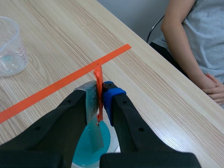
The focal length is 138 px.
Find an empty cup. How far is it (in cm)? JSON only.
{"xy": [10, 48], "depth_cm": 23.3}
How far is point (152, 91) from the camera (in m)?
0.35
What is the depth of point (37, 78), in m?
0.30
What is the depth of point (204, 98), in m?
0.38
